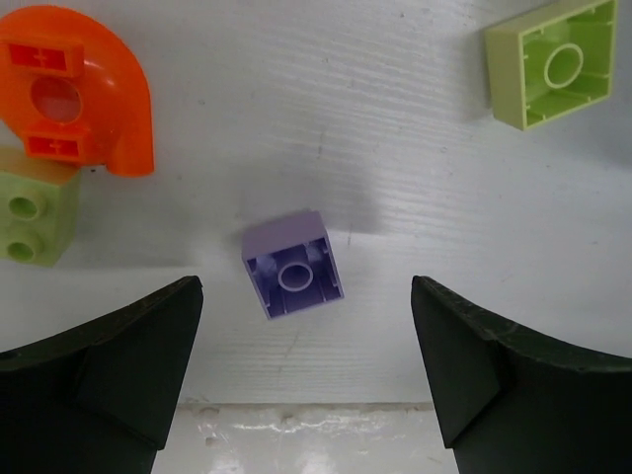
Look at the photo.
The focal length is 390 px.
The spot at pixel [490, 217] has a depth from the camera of 6.8 inches.
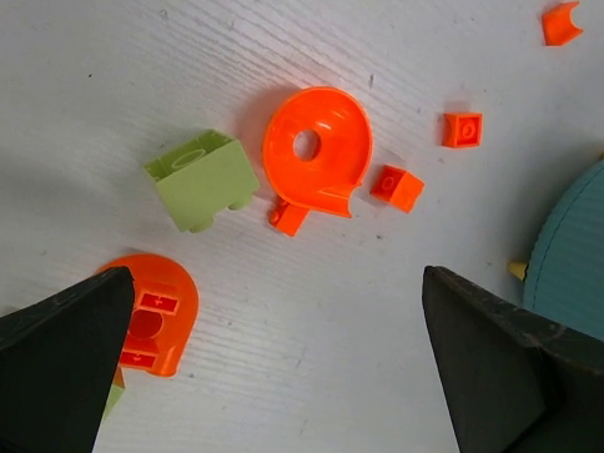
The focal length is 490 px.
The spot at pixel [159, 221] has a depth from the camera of 7.4 inches.
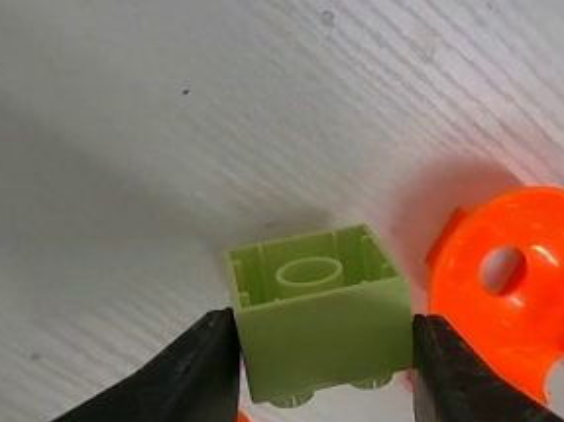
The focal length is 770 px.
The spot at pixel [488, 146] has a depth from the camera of 7.0 inches.
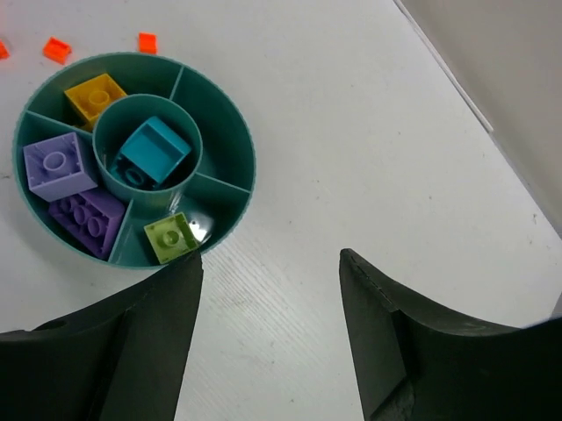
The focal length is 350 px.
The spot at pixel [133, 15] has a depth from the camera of 13.3 inches.
